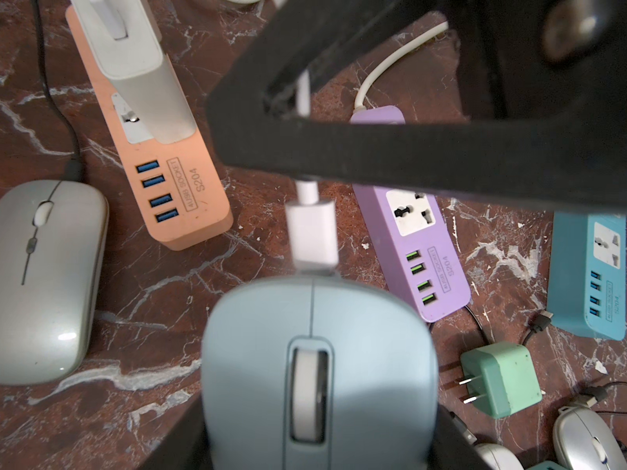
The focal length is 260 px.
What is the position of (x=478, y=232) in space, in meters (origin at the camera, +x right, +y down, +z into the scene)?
(0.158, -0.003, 0.252)

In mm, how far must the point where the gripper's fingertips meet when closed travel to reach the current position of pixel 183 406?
125

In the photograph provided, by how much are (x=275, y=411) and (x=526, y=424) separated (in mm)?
280

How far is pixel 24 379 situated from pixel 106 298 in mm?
50

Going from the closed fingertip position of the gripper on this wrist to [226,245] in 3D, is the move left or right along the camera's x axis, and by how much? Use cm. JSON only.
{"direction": "left", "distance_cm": 6.4}

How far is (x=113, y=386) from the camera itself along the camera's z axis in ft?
0.540

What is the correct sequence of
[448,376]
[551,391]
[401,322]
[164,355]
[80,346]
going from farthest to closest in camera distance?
[551,391]
[448,376]
[164,355]
[80,346]
[401,322]

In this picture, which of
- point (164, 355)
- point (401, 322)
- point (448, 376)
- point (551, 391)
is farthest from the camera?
point (551, 391)

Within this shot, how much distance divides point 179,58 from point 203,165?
10.5 centimetres

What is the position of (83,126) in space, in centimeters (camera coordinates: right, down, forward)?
(-16.2, -7.2, 18.7)

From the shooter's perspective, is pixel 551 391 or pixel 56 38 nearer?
pixel 56 38

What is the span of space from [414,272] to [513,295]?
0.424 feet

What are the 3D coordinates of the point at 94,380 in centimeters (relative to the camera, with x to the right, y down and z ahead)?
(-13.4, 8.3, 16.3)

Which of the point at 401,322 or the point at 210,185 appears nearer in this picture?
the point at 401,322

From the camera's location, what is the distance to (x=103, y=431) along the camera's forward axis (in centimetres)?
16.0

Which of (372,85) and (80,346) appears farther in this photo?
(372,85)

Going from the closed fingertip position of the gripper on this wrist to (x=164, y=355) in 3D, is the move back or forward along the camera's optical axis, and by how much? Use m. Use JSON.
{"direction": "forward", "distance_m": 0.078}

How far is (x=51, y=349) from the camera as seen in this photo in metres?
0.145

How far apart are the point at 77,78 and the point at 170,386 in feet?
0.698

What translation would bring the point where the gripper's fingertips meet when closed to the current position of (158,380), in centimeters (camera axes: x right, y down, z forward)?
(-10.0, 3.7, 7.5)

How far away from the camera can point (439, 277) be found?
0.197 meters

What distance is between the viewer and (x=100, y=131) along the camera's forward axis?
7.44 inches

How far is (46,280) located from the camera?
146mm

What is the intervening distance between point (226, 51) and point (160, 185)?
131mm

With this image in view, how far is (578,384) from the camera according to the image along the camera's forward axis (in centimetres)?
24.8

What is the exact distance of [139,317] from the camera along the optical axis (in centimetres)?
17.4

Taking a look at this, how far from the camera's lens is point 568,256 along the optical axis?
25.2cm
